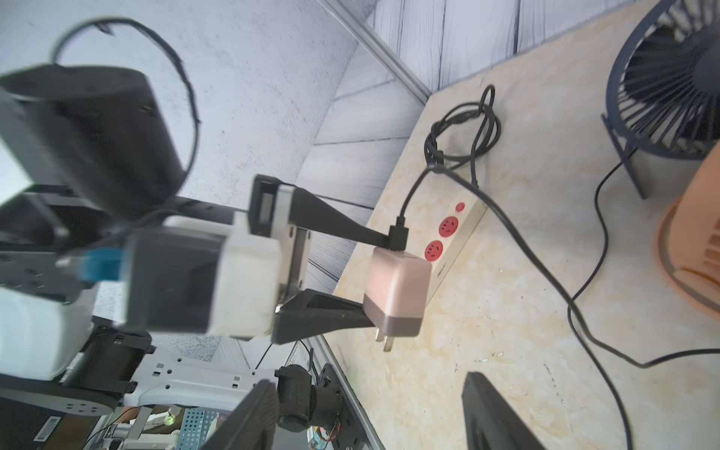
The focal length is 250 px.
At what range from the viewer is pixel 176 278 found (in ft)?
0.24

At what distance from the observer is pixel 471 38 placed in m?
0.55

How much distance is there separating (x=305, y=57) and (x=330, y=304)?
0.65m

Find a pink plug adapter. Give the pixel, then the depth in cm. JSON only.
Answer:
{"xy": [396, 291], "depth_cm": 13.8}

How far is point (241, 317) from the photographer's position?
81 millimetres

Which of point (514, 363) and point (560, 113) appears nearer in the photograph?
point (514, 363)

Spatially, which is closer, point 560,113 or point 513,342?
point 513,342

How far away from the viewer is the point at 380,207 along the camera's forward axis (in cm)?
69.4

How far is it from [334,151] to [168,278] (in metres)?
0.67

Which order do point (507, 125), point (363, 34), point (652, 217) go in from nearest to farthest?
point (652, 217)
point (507, 125)
point (363, 34)

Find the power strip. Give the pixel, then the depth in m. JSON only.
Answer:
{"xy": [456, 237], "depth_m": 0.402}

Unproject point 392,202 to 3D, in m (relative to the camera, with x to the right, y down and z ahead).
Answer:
(0.091, -0.090, 0.646)

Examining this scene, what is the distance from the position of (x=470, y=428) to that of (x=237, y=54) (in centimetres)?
71.8

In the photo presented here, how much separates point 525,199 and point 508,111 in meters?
0.18

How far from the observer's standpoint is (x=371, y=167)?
0.74 m

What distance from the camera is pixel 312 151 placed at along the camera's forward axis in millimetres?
675

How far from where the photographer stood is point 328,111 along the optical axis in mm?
666

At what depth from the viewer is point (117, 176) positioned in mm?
134

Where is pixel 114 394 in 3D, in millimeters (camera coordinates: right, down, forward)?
(-304, 179, 314)
